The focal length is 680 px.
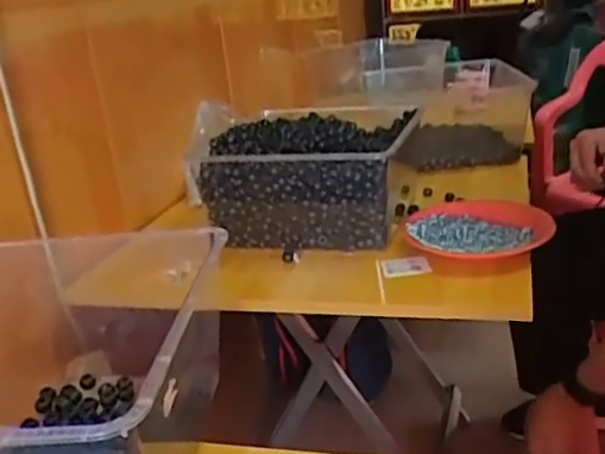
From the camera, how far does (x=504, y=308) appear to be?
0.727 metres

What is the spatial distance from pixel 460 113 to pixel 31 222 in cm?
117.6

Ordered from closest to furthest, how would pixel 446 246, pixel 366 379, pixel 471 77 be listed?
pixel 446 246 < pixel 366 379 < pixel 471 77

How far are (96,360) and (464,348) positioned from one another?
29.15 inches

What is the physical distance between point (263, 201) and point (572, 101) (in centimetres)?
114.2

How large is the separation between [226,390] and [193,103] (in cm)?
62.0

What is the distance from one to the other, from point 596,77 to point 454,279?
1314 millimetres

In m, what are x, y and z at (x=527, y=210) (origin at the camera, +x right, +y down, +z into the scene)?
(0.304, -0.022, 0.905)

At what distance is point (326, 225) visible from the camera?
2.961 feet

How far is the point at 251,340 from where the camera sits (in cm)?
130.1

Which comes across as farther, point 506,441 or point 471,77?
point 471,77

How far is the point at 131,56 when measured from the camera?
1.420m

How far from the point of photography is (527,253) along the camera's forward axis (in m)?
0.795

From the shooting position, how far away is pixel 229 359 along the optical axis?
130.5 cm

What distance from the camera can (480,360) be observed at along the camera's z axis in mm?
1384

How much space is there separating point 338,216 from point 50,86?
1.408 ft

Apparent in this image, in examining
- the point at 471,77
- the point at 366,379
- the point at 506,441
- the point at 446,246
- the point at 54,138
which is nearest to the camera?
the point at 446,246

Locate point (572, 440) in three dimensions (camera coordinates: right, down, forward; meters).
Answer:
(0.404, 0.320, 0.997)

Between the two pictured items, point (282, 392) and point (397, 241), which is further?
point (282, 392)

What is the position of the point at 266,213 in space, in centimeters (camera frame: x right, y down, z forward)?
(-4.8, -1.8, 92.0)

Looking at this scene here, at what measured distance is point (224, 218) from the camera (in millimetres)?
965

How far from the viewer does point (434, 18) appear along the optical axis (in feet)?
9.229

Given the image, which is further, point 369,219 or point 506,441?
point 506,441
